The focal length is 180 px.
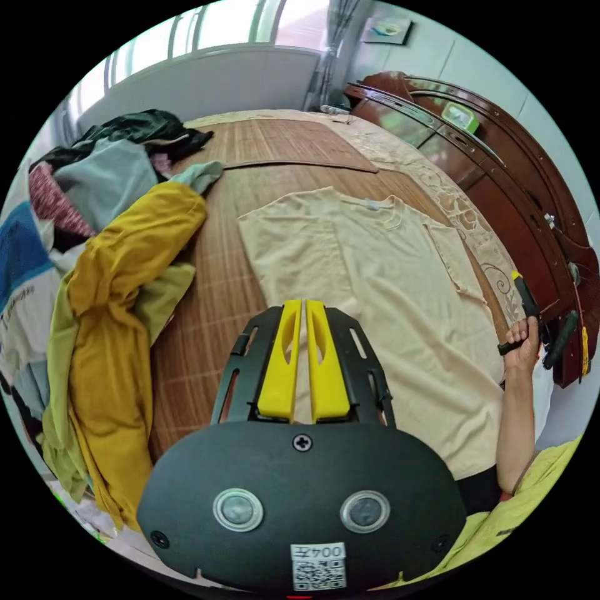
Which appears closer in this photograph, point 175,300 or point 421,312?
point 175,300

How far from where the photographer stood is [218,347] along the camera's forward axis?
0.26 metres

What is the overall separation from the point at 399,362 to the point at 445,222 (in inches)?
26.58

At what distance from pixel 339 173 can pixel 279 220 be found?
1.172 feet

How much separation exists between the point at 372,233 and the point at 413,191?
0.48m

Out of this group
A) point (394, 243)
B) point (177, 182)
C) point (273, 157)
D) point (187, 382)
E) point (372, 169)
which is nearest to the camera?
point (187, 382)

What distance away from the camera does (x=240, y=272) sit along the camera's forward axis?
1.039 ft

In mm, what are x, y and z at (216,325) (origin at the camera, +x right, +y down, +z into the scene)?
(-145, 35, 274)

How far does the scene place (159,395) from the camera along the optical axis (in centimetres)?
21.2

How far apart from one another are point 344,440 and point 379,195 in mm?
673

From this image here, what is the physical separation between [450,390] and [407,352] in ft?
0.53

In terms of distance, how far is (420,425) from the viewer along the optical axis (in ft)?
0.79

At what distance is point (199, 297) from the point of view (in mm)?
286

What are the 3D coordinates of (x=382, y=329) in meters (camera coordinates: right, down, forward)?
(0.146, 0.045, 0.305)

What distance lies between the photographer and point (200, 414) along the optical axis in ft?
0.71

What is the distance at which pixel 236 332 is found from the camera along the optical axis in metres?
0.27

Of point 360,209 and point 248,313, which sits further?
point 360,209

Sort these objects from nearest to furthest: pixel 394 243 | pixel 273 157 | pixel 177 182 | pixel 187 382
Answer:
pixel 187 382, pixel 177 182, pixel 394 243, pixel 273 157

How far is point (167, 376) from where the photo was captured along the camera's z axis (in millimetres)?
228

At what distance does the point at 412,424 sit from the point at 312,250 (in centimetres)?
39.3

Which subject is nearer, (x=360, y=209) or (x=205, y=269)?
(x=205, y=269)

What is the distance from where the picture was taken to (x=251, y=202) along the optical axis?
39.0 centimetres

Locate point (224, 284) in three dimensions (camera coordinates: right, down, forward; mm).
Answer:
(-145, -36, 303)
